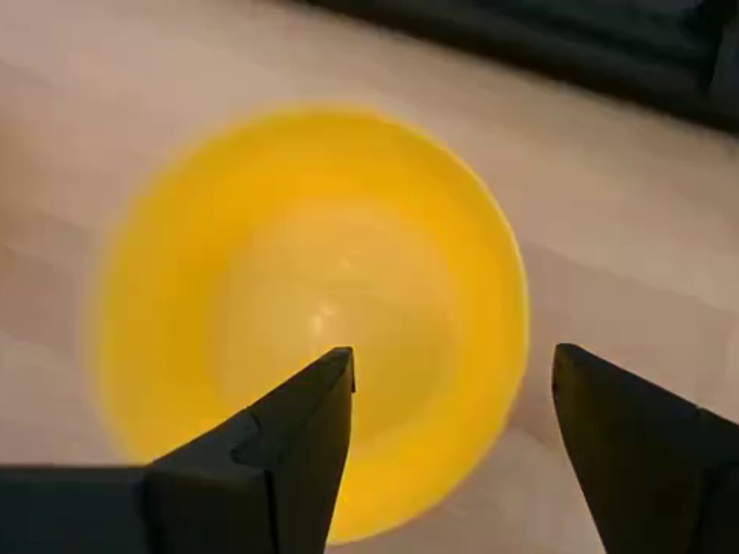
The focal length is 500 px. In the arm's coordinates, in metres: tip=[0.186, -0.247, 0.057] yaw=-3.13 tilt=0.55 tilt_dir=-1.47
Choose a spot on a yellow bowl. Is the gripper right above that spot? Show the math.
Yellow bowl: at (317, 239)
Going straight down, the gripper lands at: (443, 369)
Gap right in the image ≈ -0.042 m
Gap up in the image ≈ 0.044 m
Image right, in the arm's axes = (cos(yaw), sin(yaw)) = (cos(-3.13), sin(-3.13)) = (-1.000, -0.012)
Image up, in the arm's axes = (-sin(yaw), cos(yaw)) = (0.012, -1.000)
Move = gap right · image right + gap up · image up = -0.042 · (-1.000, -0.012) + 0.044 · (0.012, -1.000) = (0.043, -0.043) m
Goal = tip + move = (0.186, -0.247) + (0.043, -0.043) = (0.229, -0.290) m
Length of the move = √(0.043² + (-0.043)²) = 0.061 m
Lined up (within 0.02 m)? 0.061 ≥ 0.02, so no
